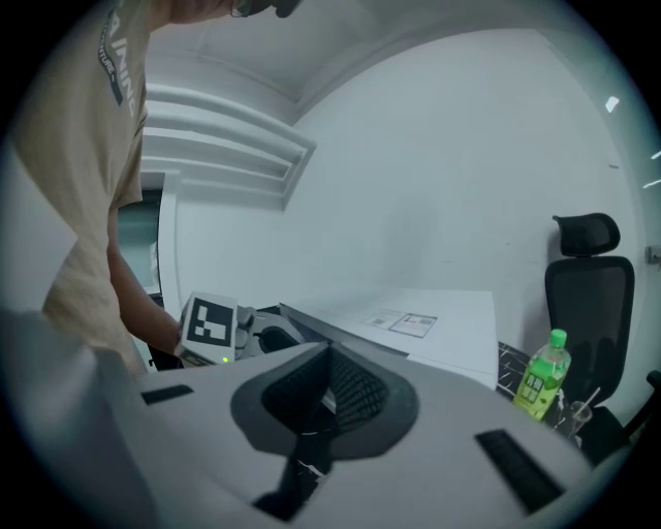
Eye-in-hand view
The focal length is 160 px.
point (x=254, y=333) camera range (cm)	20.7
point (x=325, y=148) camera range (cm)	102.3
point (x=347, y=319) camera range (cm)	24.4
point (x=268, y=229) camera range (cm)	134.1
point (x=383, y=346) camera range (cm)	15.6
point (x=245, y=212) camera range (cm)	120.0
